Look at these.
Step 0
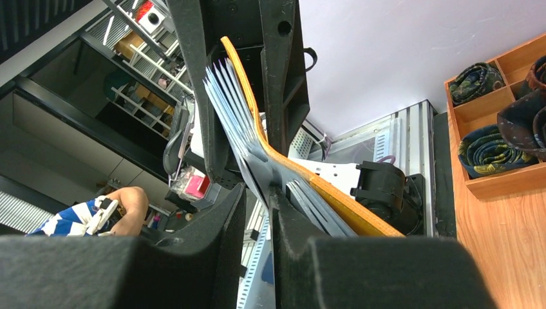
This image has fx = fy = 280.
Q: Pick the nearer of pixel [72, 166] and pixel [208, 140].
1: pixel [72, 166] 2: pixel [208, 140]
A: 2
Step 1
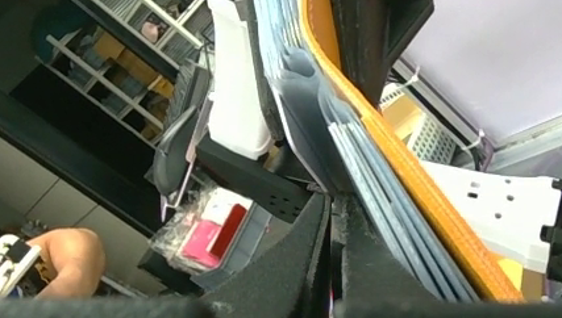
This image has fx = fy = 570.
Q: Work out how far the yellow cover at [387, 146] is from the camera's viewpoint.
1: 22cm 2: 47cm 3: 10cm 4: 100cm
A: 3
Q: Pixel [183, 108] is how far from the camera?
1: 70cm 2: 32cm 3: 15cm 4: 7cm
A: 1
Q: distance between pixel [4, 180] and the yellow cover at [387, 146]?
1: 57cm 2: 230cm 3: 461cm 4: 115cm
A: 3
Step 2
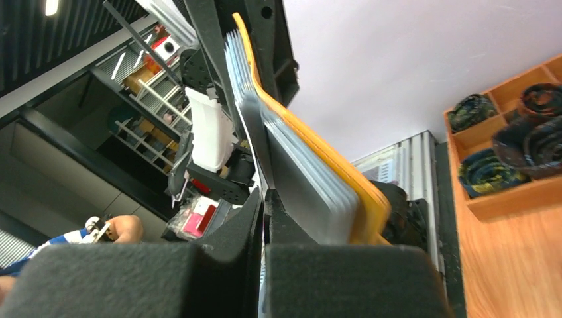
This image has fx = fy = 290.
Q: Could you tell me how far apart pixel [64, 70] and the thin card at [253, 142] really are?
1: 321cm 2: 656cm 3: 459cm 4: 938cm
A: 3
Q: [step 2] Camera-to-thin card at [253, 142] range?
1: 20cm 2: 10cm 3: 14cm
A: 3
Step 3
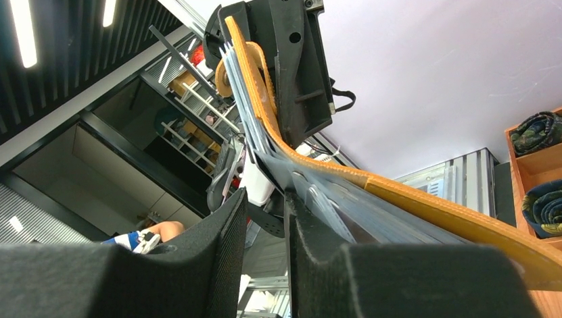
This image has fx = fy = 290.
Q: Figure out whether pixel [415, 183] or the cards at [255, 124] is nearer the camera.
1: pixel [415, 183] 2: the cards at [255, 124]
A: 2
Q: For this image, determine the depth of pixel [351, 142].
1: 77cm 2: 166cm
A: 1
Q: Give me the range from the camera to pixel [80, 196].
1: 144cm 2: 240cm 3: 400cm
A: 3
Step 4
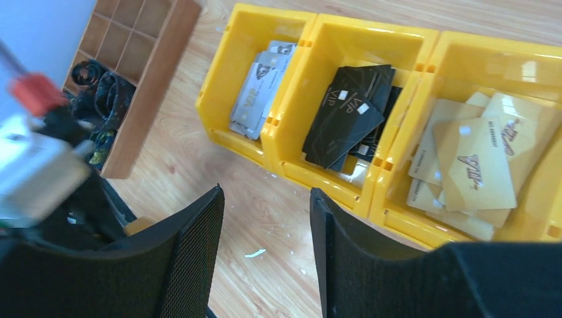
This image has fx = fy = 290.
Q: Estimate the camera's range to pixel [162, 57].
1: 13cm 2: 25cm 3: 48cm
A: 3
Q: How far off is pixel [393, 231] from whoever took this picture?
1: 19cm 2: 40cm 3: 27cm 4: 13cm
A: 3
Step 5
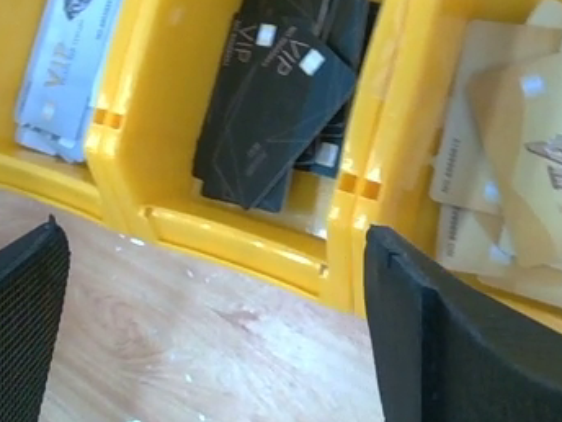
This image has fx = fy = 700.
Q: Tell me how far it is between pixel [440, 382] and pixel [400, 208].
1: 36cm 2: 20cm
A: 2
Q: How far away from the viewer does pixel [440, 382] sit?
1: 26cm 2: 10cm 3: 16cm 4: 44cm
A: 2
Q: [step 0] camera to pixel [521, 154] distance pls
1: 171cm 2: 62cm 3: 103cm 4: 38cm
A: 4
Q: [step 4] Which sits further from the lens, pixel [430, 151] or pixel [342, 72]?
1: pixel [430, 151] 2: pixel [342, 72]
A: 2
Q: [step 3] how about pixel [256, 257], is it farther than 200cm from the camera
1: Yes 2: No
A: 1
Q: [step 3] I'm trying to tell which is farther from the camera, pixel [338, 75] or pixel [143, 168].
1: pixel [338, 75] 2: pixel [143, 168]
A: 2
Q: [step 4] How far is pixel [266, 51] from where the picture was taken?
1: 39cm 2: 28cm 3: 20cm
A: 1
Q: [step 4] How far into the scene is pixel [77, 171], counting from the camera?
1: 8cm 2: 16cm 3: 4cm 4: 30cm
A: 2
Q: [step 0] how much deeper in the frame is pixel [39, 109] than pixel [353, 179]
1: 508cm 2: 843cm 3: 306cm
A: 3
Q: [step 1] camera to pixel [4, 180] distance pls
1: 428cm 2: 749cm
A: 1
